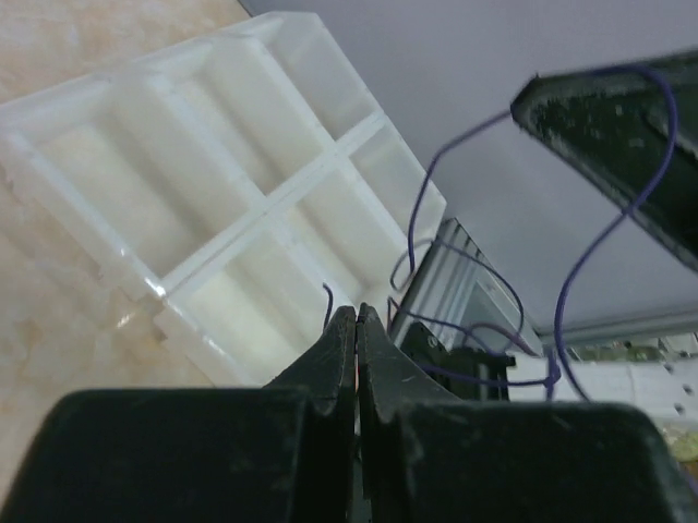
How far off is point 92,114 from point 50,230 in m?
0.10

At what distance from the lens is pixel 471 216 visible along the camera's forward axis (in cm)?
69.0

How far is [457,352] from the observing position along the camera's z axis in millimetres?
447

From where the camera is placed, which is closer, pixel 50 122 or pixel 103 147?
pixel 50 122

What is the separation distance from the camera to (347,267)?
525 millimetres

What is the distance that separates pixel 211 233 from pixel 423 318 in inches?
12.24

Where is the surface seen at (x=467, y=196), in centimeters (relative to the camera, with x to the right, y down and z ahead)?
(17.7, -10.3, 66.6)

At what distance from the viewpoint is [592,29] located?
45.2 centimetres

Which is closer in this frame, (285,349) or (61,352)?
(61,352)

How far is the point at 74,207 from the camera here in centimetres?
28.0

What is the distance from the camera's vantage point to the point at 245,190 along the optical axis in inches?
14.53

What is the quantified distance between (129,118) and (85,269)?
0.14 metres

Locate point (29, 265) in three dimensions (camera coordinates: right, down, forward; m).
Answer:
(-0.246, 0.002, 0.319)

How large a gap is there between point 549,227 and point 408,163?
25.7 cm

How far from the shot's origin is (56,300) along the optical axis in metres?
0.32

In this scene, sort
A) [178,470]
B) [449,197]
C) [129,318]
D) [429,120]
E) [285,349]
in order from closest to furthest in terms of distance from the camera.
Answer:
1. [178,470]
2. [129,318]
3. [285,349]
4. [429,120]
5. [449,197]

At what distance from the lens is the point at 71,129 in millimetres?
355

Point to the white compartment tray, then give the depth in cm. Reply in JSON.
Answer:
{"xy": [206, 207], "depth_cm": 40.1}
